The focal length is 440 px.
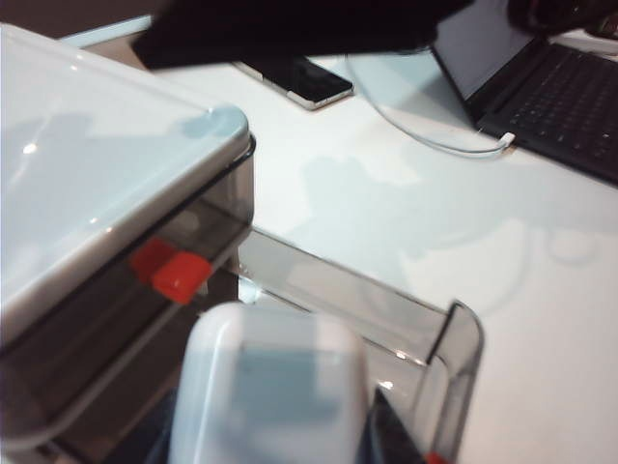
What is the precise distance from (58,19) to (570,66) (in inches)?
25.14

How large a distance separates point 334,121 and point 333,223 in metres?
0.16

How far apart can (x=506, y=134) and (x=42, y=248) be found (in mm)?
436

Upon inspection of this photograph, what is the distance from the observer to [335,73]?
536mm

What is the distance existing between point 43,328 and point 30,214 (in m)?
0.03

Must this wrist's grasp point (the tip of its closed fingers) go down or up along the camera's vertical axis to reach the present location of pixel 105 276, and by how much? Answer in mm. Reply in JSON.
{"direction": "up", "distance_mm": 24}

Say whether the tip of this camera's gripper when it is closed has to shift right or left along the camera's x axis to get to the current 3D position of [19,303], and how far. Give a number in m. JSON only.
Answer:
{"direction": "left", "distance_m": 0.066}

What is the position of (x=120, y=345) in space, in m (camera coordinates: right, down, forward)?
(-0.070, 0.040, 0.156)

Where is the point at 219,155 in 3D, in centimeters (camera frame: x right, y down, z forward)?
(-3.7, -3.0, 16.7)

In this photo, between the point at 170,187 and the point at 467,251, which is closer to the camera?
the point at 170,187

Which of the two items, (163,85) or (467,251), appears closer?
(163,85)

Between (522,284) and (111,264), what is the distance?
11.39 inches

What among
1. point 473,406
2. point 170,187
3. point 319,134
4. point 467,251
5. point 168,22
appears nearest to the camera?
point 168,22

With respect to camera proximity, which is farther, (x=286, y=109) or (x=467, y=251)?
(x=286, y=109)

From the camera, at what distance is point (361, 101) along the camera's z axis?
509mm

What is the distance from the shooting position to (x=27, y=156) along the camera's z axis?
5.87 inches

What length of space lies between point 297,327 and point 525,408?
0.23 meters

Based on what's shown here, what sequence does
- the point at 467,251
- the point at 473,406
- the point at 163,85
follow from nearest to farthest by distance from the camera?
the point at 163,85 → the point at 473,406 → the point at 467,251

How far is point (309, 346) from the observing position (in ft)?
0.29

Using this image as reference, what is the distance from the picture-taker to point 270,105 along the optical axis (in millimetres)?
492

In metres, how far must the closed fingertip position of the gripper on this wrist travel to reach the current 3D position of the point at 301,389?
0.01

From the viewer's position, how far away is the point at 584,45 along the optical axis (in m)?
0.63

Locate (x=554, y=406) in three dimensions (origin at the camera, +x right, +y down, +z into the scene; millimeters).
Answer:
(140, 102, 260)

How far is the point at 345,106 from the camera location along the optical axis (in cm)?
50.0

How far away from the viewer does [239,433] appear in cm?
7.9

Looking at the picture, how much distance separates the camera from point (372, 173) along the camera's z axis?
41.4 cm

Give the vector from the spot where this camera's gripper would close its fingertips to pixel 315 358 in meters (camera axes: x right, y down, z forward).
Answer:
(0.009, -0.013, -0.007)
